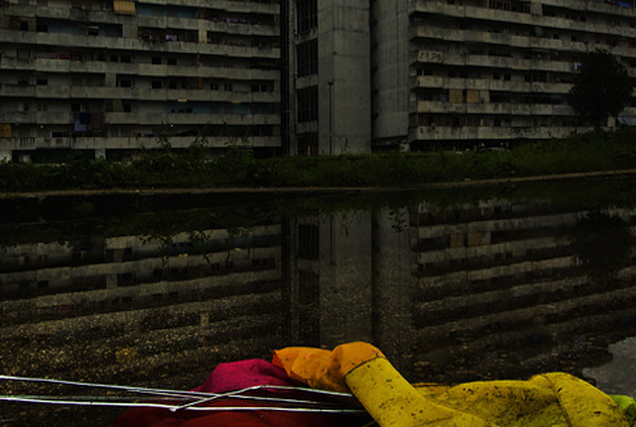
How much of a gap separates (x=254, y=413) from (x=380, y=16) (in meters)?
54.9

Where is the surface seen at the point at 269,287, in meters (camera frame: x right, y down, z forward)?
(-0.71, 1.02, 9.49)

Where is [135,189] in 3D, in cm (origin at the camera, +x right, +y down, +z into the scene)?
(-681, -93, 2410)

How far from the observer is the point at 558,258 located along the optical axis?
37.8 ft

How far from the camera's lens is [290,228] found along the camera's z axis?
657 inches

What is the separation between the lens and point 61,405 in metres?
4.86

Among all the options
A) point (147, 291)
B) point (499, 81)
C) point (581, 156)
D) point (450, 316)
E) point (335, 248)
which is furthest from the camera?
point (499, 81)

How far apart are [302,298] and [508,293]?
2.66m

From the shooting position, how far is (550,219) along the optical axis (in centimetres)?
1760

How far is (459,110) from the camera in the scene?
2123 inches

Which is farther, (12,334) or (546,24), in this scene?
(546,24)

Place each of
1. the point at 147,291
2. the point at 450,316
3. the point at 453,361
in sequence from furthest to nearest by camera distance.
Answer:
the point at 147,291 > the point at 450,316 > the point at 453,361

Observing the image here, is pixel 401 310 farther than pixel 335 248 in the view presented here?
No

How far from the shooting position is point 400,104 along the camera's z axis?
53.8 meters

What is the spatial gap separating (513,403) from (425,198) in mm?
22537

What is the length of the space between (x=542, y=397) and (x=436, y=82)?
166 feet

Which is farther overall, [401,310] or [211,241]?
[211,241]

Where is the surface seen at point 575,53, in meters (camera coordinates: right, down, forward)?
(23.35, -14.86, 62.10)

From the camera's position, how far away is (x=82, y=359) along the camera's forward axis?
20.4 ft

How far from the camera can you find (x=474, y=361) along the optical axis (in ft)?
20.1

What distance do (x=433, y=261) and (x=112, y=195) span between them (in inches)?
577

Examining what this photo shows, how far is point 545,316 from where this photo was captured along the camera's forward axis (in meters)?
7.79

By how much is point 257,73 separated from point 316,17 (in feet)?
22.8
